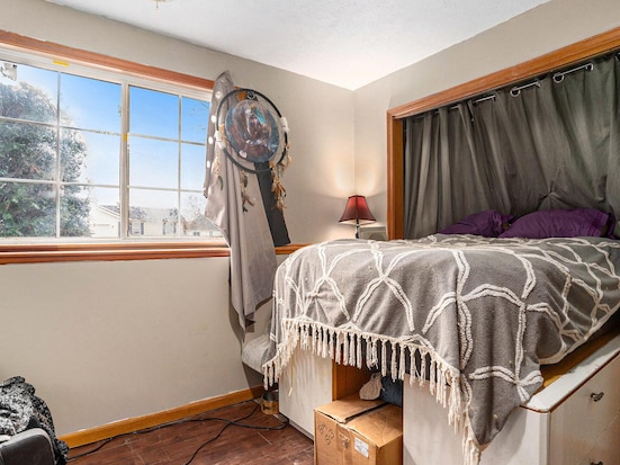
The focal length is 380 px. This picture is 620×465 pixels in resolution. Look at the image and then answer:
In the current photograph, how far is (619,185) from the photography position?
2.17 metres

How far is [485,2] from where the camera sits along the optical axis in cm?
206

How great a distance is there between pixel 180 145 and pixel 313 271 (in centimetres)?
134

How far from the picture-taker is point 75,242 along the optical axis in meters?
2.06

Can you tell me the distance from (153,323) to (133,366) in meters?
0.26

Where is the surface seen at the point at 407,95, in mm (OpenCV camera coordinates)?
(728, -1022, 2831)

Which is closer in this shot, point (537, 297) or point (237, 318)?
point (537, 297)

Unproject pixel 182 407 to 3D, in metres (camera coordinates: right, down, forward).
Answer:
(-0.78, 1.08, 2.31)

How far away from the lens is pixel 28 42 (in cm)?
190

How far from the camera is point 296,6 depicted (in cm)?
206

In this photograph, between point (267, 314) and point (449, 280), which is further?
point (267, 314)

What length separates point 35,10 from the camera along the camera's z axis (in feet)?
6.32

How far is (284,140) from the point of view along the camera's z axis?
2.77 meters

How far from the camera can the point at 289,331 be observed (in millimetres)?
1901

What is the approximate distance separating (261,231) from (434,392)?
1547 mm

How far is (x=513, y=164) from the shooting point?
2712mm

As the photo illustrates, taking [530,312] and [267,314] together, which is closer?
[530,312]

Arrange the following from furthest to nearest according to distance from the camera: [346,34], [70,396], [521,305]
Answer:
1. [346,34]
2. [70,396]
3. [521,305]

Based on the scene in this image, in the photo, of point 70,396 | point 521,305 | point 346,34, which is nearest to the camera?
point 521,305

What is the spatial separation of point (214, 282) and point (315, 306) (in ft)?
3.18

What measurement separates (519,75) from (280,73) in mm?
1578

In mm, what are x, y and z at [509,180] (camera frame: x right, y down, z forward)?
(1434, -372, 2744)

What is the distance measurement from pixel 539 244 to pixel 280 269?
4.14ft
